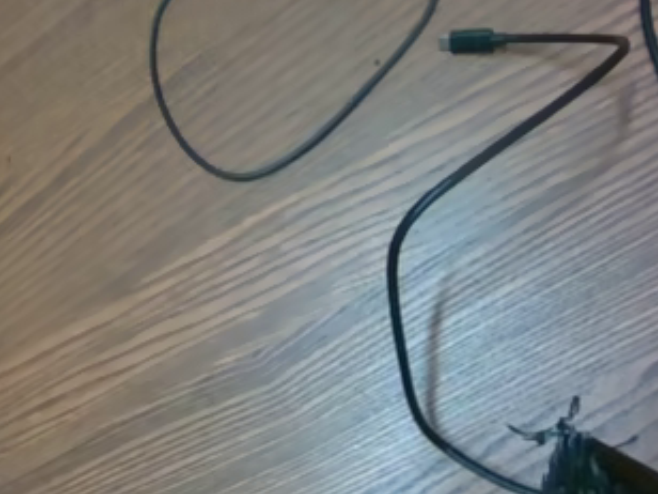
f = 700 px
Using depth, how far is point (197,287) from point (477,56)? 208 mm
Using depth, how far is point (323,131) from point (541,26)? 130 mm
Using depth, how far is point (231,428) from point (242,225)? 117 mm
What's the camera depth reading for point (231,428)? 389 mm
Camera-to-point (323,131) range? 411 mm
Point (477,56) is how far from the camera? 401 mm
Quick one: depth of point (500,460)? 355 mm
